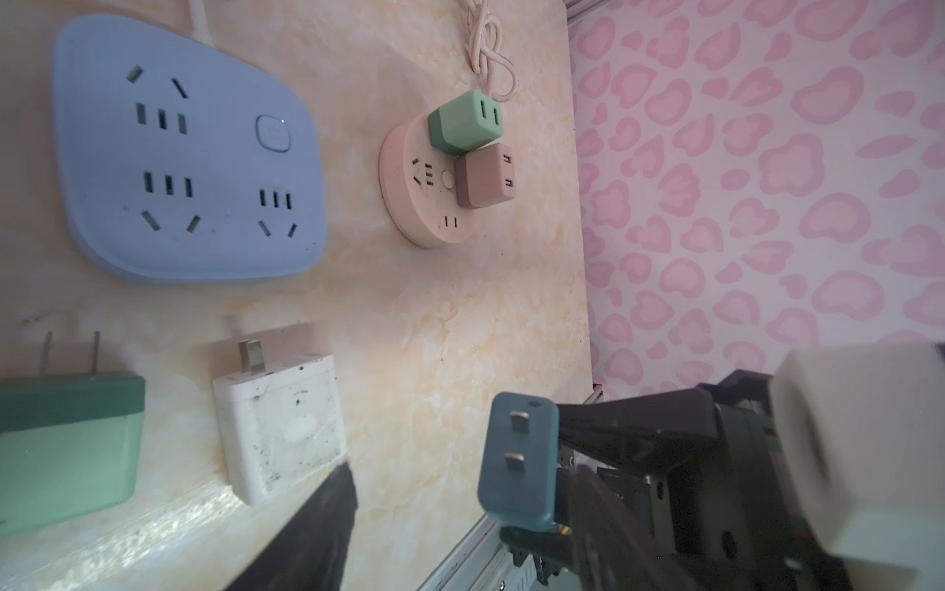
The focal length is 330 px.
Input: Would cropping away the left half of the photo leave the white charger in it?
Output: no
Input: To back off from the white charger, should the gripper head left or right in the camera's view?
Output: right
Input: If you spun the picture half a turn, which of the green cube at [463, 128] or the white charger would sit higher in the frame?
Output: the white charger
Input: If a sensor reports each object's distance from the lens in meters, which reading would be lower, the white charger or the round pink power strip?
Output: the white charger
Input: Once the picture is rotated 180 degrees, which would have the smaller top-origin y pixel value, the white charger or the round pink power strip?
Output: the white charger
